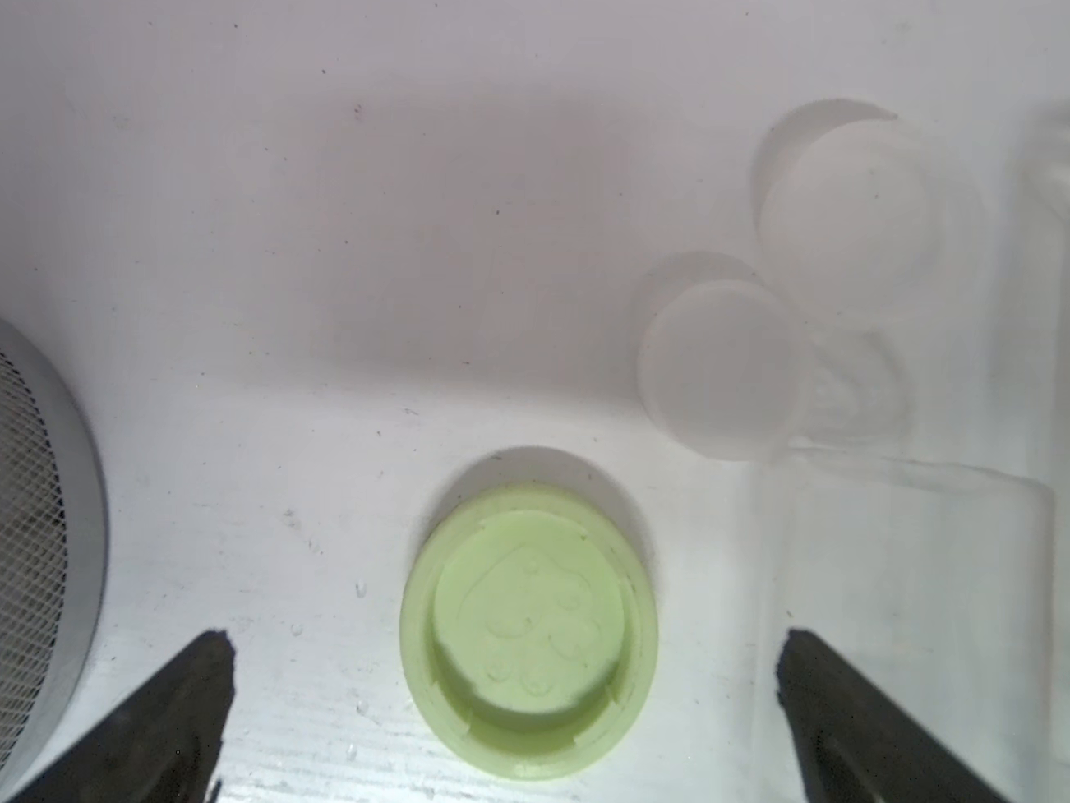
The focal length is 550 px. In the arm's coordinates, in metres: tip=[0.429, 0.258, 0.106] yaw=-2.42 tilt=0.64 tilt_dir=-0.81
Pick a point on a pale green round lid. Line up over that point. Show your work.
Pale green round lid: pixel (528, 619)
Spot straight below the gripper: (510, 561)
Gap right in the image ≈ 0.006 m
Gap up in the image ≈ -0.016 m
Image right, in the arm's axes = (cos(yaw), sin(yaw)) = (cos(-2.42), sin(-2.42)) = (-0.751, -0.661)
Image up, in the arm's axes = (-sin(yaw), cos(yaw)) = (0.661, -0.751)
Move = gap right × image right + gap up × image up = 0.006 × (-0.751, -0.661) + (-0.016) × (0.661, -0.751) = (-0.015, 0.008) m
New position = tip + move = (0.429, 0.258) + (-0.015, 0.008) = (0.414, 0.266) m
Length of the move = √((-0.015)² + 0.008²) = 0.017 m
Lined up before the move (within 0.02 m)? 0.017 < 0.02, so yes
